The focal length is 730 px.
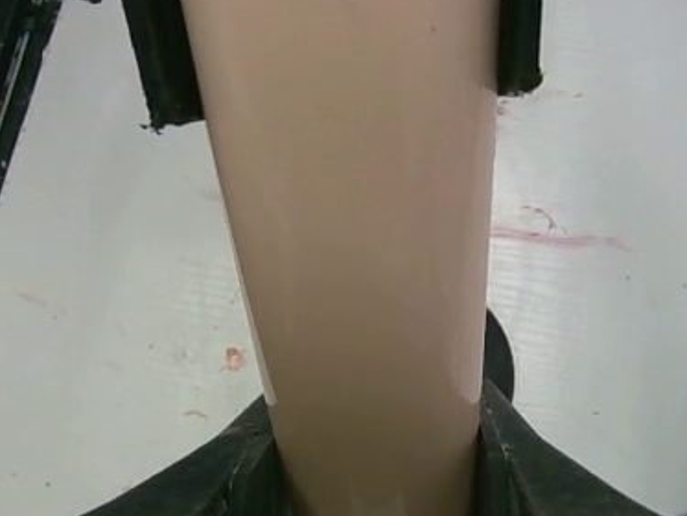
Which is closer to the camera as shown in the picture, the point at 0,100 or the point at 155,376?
the point at 155,376

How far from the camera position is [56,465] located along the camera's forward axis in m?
0.388

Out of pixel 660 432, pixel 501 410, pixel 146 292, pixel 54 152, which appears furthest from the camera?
pixel 54 152

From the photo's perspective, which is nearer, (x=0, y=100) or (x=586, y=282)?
(x=586, y=282)

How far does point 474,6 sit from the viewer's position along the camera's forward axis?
71 millimetres

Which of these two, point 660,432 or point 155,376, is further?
point 155,376

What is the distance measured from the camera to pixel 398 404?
0.096 metres

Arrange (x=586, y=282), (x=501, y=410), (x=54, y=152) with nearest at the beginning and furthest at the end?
(x=501, y=410) < (x=586, y=282) < (x=54, y=152)

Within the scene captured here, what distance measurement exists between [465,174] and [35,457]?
1.228 ft

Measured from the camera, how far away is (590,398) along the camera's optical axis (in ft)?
1.198

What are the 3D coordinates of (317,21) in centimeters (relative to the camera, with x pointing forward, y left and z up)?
(6.8, 0.2, 2.1)

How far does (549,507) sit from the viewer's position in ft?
0.257

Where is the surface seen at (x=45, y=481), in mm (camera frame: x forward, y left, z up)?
(386, 155, -117)

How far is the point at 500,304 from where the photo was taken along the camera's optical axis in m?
0.387

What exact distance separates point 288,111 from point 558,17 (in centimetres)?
41.3

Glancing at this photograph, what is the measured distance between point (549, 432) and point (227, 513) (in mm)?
308

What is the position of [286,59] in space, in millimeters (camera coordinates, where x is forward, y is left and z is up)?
(70, 5, 19)

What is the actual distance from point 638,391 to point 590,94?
176 mm

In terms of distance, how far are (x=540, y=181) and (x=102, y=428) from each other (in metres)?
0.275

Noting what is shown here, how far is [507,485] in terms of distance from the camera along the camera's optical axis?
89 millimetres

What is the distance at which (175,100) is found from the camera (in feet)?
0.261

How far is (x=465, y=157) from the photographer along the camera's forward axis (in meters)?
0.079

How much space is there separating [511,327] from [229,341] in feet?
0.501
